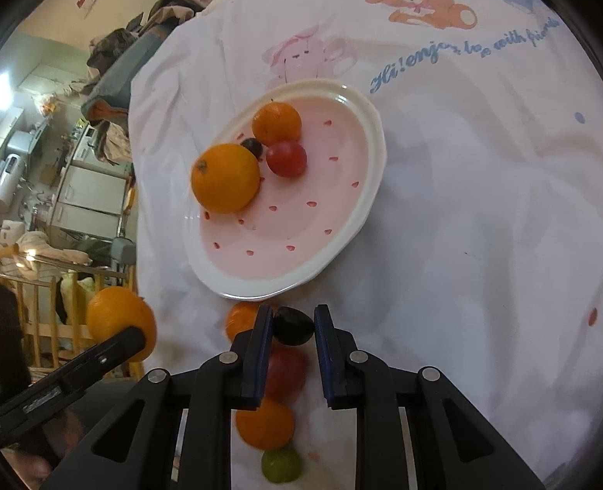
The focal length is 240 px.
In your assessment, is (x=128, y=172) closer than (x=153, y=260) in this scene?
No

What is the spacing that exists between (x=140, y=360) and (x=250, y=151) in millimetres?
208

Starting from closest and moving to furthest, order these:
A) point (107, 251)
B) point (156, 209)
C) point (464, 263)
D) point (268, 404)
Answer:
point (464, 263) < point (268, 404) < point (156, 209) < point (107, 251)

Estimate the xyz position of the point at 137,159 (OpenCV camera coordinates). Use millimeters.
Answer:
(-317, -169, 364)

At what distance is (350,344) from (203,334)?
0.164m

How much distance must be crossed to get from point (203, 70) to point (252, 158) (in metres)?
0.322

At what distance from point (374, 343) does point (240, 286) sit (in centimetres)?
9.8

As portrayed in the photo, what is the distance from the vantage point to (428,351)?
0.105 m

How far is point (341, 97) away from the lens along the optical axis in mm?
161

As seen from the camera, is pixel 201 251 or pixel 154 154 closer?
pixel 201 251

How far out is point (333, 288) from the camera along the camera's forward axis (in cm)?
15.0

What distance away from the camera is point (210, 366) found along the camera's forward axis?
7.1 centimetres

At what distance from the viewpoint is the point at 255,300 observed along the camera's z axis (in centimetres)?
14.7

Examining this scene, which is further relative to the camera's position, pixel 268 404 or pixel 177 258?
pixel 177 258

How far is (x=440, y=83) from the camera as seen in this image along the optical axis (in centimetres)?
12.0

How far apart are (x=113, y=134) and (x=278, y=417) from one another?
89.9 centimetres

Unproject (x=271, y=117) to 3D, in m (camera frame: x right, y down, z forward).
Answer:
(-0.024, -0.105, 0.177)

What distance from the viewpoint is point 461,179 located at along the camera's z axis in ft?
0.370

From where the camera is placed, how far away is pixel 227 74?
0.887 ft

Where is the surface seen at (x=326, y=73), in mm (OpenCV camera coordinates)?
(26, -166, 188)

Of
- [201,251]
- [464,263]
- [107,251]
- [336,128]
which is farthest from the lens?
[107,251]

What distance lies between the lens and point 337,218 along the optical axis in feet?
0.502

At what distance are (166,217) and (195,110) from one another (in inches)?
6.93
